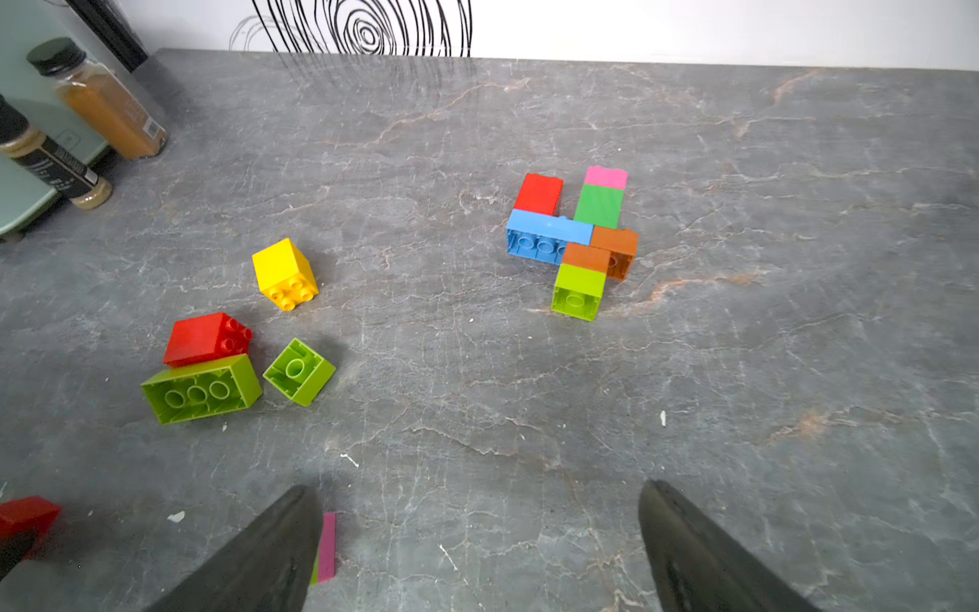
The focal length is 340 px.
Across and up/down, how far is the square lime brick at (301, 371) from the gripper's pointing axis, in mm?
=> left 133 millimetres, then down 66 millimetres
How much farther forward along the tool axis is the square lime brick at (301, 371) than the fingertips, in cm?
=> around 14.2 centimetres
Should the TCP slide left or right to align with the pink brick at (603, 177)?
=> right
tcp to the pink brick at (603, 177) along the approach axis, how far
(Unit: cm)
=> around 23.0 centimetres
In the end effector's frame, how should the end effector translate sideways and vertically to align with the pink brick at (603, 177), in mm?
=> right 98 millimetres, then up 50 millimetres
